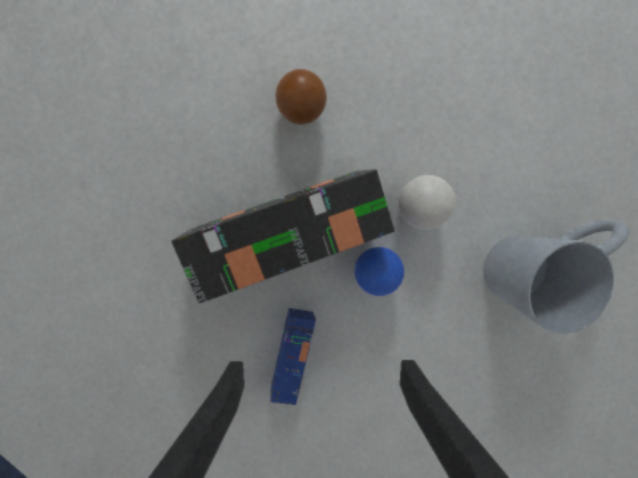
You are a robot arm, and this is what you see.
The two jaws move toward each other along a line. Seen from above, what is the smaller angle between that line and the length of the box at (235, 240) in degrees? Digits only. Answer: 19
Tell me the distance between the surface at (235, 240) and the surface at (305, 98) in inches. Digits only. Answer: 4.1
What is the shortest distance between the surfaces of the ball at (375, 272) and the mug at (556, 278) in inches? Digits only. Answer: 3.3
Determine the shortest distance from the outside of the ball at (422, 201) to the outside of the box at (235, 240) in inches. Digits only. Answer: 0.8
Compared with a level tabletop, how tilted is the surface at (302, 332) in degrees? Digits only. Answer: 0
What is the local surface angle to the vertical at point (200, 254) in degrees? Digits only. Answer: 90
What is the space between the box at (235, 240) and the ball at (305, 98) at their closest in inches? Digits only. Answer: 1.8
